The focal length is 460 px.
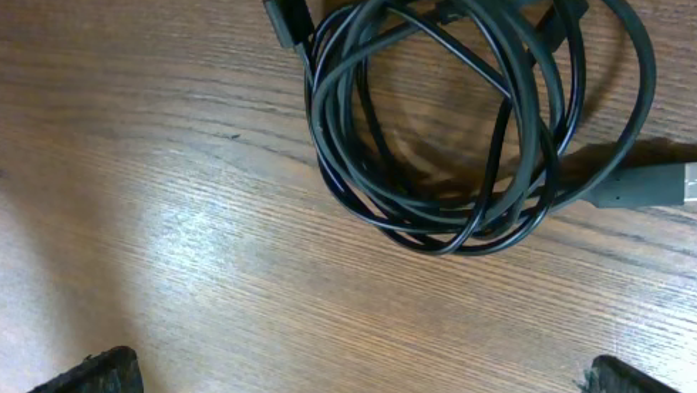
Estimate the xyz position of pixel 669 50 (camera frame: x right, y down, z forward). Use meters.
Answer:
(0.094, -0.043, 0.131)

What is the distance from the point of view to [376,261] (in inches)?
7.65

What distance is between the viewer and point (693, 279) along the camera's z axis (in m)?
0.152

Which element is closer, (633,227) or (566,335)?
(633,227)

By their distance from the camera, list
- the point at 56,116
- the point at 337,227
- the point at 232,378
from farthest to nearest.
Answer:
the point at 232,378 > the point at 56,116 > the point at 337,227

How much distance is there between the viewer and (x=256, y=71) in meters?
0.181

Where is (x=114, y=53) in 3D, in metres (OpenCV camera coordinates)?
(-0.100, -0.061, 0.202)

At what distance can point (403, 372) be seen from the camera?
0.212 meters

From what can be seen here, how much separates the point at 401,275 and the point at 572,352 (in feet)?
0.243

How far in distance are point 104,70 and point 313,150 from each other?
0.337ft

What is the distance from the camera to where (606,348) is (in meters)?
0.172

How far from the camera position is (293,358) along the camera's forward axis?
23.4 centimetres

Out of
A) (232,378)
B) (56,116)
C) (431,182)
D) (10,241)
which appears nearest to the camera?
(431,182)

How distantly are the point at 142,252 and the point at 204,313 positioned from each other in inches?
1.77

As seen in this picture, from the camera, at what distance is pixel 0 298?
30.9cm

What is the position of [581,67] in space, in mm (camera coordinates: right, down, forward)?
(64, -36, 125)

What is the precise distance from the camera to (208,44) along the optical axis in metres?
0.184

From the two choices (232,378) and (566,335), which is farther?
(232,378)

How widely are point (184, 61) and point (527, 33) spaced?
5.33 inches

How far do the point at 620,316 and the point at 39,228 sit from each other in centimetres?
29.5

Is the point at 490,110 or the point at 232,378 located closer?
the point at 490,110

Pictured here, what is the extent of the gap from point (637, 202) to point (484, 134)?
0.174 ft

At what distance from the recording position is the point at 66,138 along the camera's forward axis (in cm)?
23.1
